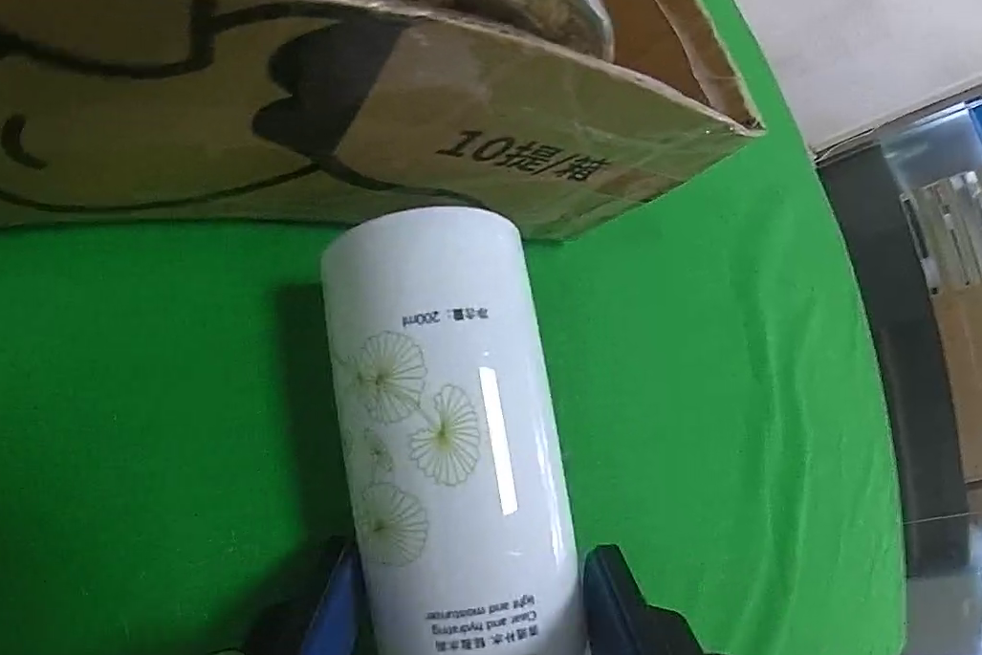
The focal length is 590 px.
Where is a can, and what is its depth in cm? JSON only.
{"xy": [454, 465], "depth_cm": 10.9}
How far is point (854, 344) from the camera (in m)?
0.40
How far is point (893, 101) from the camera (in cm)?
143.4
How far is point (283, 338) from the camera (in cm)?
14.0
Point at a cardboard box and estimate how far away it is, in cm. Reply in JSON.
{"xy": [103, 94], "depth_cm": 7.4}
